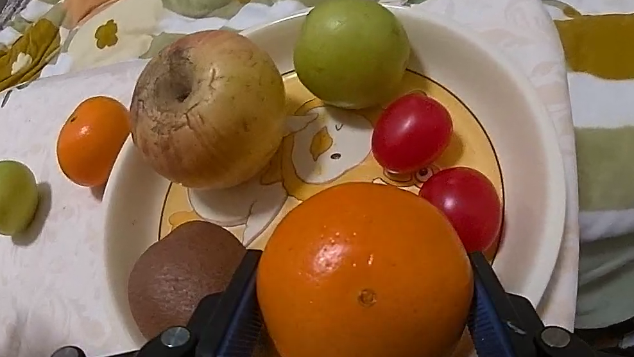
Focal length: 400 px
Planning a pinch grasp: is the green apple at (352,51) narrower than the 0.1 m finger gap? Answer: yes
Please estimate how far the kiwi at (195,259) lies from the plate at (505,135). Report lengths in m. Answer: around 0.129 m
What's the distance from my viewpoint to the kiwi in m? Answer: around 0.123 m
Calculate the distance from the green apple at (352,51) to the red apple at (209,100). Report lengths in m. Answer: around 0.061 m
